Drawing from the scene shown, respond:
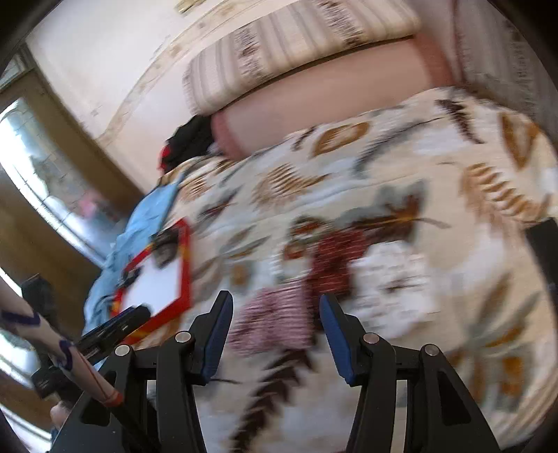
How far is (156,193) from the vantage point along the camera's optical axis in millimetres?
789

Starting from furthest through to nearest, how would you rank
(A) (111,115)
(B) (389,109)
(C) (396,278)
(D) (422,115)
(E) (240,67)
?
(A) (111,115) → (E) (240,67) → (B) (389,109) → (D) (422,115) → (C) (396,278)

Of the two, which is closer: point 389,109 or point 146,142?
point 389,109

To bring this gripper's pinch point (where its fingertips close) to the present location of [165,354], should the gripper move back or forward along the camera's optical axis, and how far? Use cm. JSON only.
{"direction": "back", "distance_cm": 6.6}

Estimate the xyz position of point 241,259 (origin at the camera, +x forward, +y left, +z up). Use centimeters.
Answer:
(32.7, 5.2, -2.9)

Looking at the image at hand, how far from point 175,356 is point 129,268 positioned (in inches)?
21.59

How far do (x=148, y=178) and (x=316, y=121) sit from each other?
4.101 feet

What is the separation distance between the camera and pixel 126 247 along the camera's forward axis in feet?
2.036

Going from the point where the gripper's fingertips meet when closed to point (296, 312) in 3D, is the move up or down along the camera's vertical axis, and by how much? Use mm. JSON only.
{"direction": "down", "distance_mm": 32}

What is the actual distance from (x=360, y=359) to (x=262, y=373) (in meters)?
0.163

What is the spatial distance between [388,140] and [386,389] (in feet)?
1.296

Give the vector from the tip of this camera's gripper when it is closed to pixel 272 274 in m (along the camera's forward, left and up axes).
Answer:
(0.150, 0.005, -0.008)

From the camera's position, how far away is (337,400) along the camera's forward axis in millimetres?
142

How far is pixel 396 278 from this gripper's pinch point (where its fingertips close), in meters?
0.103

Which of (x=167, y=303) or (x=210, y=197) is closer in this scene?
(x=167, y=303)

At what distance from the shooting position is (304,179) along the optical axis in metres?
0.372

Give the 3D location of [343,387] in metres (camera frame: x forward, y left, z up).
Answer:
(0.147, -0.059, -0.128)

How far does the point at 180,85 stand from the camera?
0.727 metres

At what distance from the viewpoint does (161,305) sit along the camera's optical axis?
0.351 metres

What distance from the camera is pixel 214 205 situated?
50.2cm

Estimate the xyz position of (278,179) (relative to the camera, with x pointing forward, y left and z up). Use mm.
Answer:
(421, -5, 122)

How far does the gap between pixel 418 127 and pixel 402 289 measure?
0.335 meters

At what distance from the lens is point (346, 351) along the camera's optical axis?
0.232 feet

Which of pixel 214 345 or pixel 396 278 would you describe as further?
pixel 396 278

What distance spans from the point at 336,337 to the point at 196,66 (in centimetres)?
82.1

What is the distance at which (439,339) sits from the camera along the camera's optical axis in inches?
4.97

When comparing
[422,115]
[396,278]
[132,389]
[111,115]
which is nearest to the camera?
[132,389]
